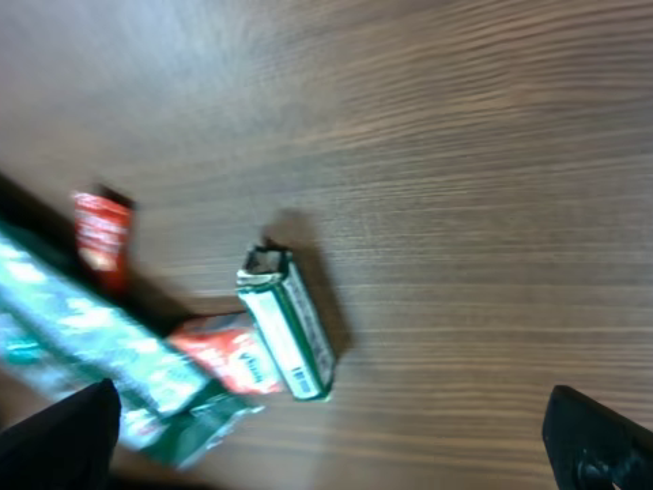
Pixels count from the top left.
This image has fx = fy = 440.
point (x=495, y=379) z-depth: 0.271 metres
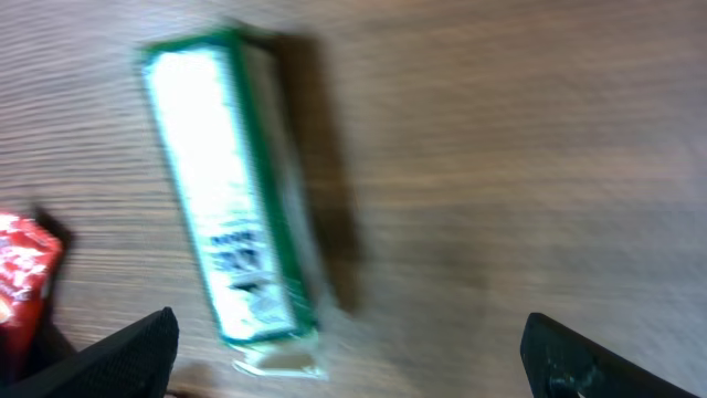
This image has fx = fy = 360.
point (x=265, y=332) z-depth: 0.112 metres
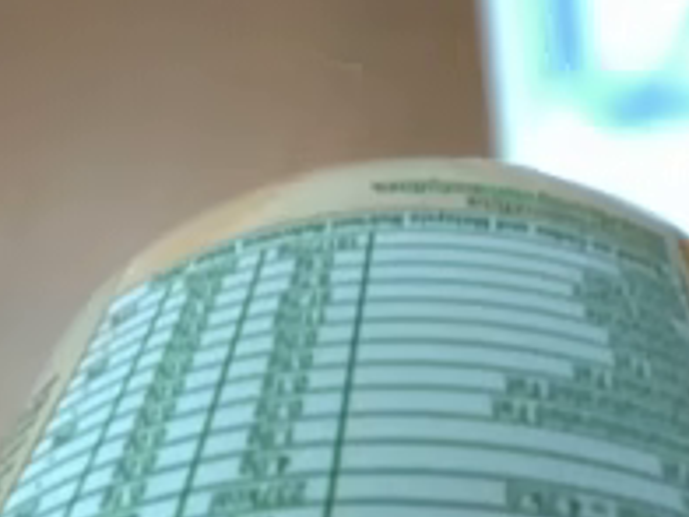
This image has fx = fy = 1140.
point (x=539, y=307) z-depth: 0.078 metres
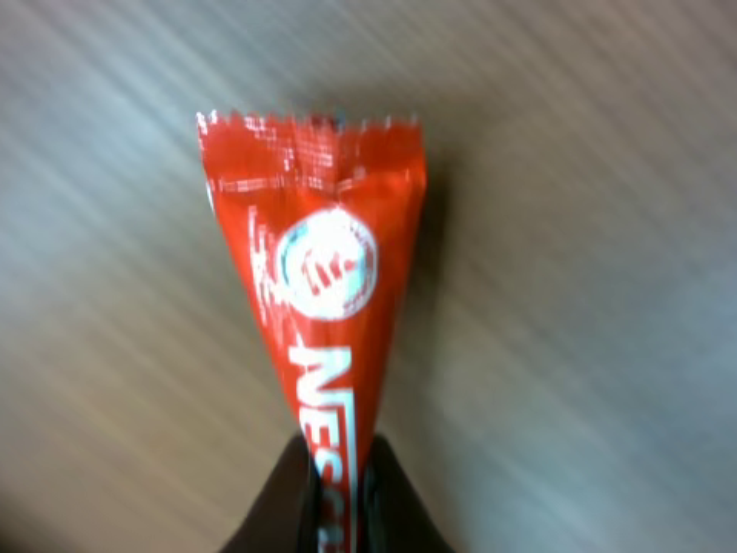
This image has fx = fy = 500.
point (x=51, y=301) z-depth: 0.128 metres
